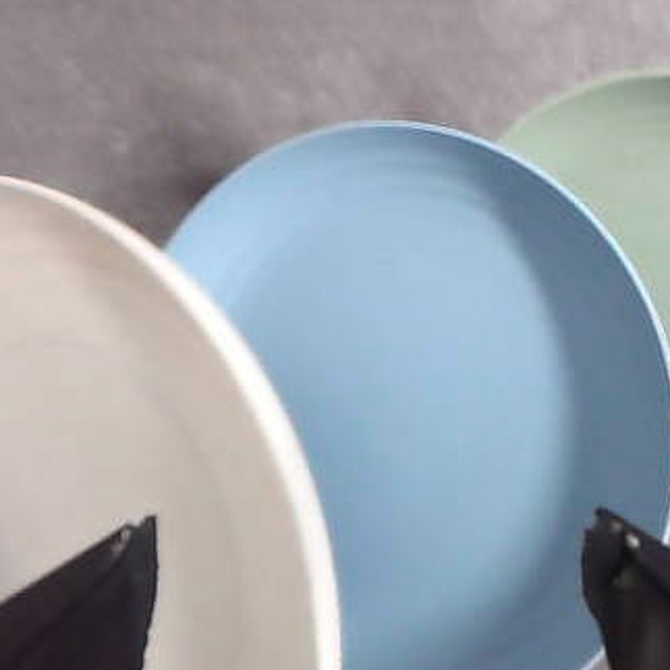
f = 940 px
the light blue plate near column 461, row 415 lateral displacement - 29 mm to the right
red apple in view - False
